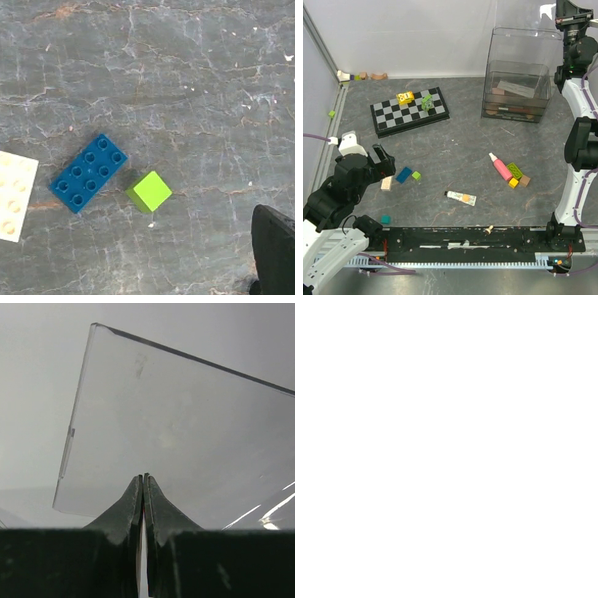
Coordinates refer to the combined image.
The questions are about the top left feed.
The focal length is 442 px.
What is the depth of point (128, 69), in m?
0.394
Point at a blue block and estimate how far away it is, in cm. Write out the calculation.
Position in the image: (88, 173)
Edges: (61, 200), (116, 146)
Apparent size = √((116 − 61)² + (200 − 146)²) = 77 px
Actual size ≈ 6.3 cm
Depth = focal length × actual size / apparent size = 442 × 6.3 / 77 = 36.2 cm
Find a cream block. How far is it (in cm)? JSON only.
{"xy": [11, 195], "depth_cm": 32.9}
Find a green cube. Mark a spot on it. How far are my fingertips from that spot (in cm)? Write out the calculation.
Where the fingertips would meet: at (122, 217), depth ≈ 14.9 cm
Green cube: at (150, 191), depth ≈ 35.7 cm
Ahead = object depth − fingertip depth = 35.7 − 14.9 = 20.8 cm
Right of the fingertips ≈ 2.0 cm
Down from the fingertips ≈ 0.5 cm
Straight-line distance = √(ahead² + right² + down²) = √(20.8² + 2.0² + 0.5²) = 20.9 cm
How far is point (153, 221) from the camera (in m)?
0.379
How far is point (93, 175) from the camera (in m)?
0.361
